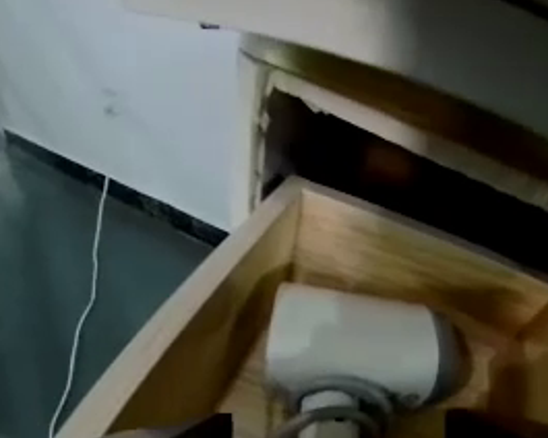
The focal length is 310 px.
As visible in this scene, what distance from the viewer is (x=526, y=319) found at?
17.0 cm

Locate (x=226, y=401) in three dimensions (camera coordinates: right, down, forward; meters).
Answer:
(-0.035, 0.117, 0.184)

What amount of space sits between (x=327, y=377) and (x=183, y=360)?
0.073 meters

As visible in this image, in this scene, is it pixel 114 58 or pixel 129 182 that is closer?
pixel 114 58

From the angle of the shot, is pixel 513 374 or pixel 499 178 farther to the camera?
pixel 513 374

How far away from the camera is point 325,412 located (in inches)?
5.10

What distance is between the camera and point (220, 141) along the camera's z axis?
86.9 cm

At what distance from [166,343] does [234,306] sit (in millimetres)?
55

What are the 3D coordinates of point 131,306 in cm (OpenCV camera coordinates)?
(-42.6, 24.6, 88.7)

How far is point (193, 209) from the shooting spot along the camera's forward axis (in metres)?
1.065

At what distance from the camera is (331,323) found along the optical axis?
0.522 ft

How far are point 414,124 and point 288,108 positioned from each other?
0.092 meters

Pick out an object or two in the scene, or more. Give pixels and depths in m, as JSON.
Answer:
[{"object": "white hair dryer", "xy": [356, 350], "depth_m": 0.151}, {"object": "open wooden drawer", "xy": [170, 335], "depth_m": 0.115}]

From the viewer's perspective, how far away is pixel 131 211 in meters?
1.240

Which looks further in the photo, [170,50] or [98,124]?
[98,124]

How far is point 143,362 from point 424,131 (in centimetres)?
13.7

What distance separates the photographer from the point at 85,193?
131.8cm

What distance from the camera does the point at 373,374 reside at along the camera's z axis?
0.483 feet
